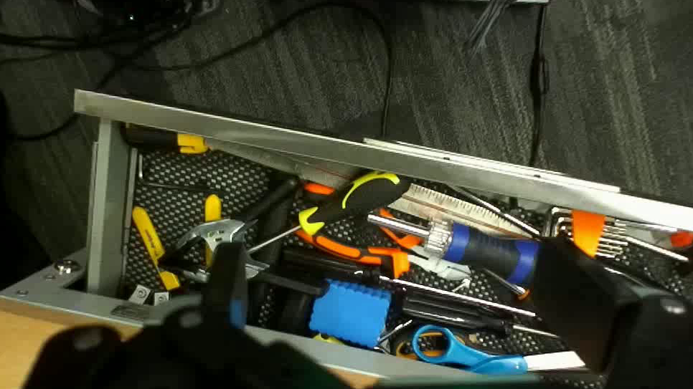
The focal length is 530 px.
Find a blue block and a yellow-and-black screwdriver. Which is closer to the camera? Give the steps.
Blue block: at (352, 308), depth ≈ 47.0 cm
Yellow-and-black screwdriver: at (377, 188), depth ≈ 41.7 cm
Depths: 41.7 < 47.0
Closer to the camera: yellow-and-black screwdriver
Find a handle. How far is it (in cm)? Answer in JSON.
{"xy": [498, 254], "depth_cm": 45.0}
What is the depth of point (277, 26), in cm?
108.6
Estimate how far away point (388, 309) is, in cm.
48.0
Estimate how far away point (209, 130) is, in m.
0.408
